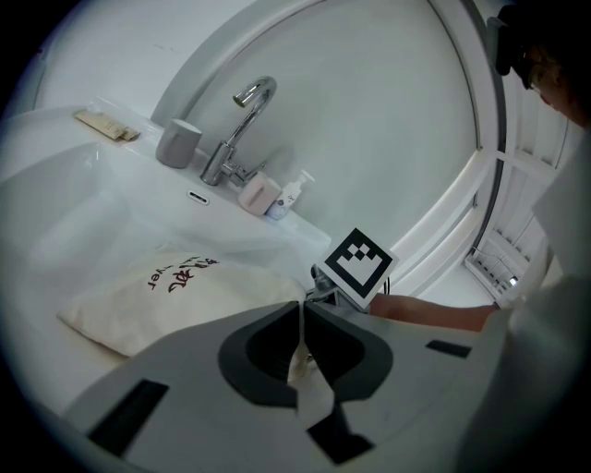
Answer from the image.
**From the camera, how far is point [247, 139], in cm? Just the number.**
42.0

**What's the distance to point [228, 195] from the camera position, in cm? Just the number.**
32.7

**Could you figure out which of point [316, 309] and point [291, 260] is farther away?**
point [291, 260]

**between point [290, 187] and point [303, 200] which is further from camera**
point [303, 200]

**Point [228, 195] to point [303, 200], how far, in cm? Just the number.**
36.2

